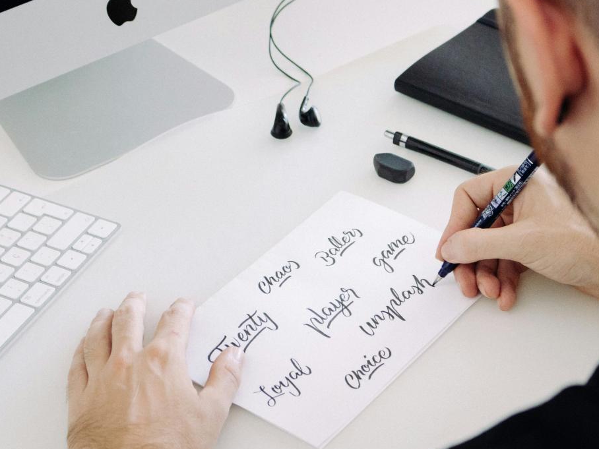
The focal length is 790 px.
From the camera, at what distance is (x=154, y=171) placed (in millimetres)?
903

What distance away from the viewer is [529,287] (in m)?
0.74

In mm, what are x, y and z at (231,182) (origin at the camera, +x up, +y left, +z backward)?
(47, 76, -880)

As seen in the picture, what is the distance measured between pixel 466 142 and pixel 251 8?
43 cm

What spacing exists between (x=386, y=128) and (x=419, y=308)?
28cm

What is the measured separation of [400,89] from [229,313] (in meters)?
0.38

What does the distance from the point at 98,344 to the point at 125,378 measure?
0.17ft

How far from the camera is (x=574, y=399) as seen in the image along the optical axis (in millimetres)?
407

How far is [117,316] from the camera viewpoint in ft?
2.42

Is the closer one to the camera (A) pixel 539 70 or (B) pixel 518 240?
(A) pixel 539 70

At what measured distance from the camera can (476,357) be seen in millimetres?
688

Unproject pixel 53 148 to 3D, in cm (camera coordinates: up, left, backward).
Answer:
(9, 29, -93)

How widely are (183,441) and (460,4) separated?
29.8 inches

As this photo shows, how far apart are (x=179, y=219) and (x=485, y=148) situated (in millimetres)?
353

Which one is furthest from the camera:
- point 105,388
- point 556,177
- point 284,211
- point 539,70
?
point 284,211

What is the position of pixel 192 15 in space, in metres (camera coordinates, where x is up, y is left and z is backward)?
(0.24, 0.13, -0.92)

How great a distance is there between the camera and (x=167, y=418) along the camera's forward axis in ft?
2.12

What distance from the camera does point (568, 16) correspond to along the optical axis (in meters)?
0.42

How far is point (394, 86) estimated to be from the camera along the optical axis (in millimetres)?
967

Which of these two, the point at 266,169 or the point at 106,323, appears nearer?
the point at 106,323

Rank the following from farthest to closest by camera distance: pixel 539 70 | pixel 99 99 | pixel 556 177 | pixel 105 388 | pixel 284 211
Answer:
pixel 99 99
pixel 284 211
pixel 105 388
pixel 556 177
pixel 539 70

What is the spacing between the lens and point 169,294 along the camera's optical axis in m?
0.77

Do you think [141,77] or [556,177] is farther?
[141,77]
